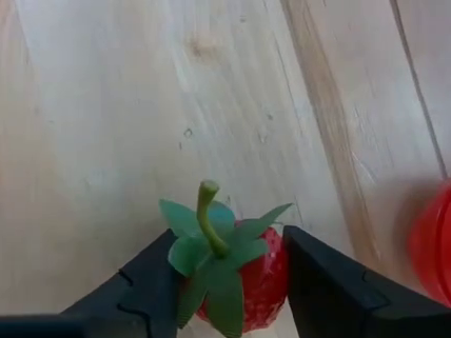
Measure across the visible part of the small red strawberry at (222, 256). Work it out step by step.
True span ≈ 3.5 cm
Edge pixels: (220, 331), (225, 205)
Apparent span = √((225 - 220)² + (331 - 205)²) = 126 px
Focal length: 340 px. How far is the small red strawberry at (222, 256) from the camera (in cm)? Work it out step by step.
Distance from the camera = focal length × true span / apparent span = 340 × 3.5 / 126 = 9.4 cm
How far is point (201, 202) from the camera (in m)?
0.089
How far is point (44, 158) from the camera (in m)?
0.106
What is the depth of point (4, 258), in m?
0.103
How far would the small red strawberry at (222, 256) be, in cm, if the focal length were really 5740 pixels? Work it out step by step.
Distance from the camera = focal length × true span / apparent span = 5740 × 3.5 / 126 = 159.4 cm
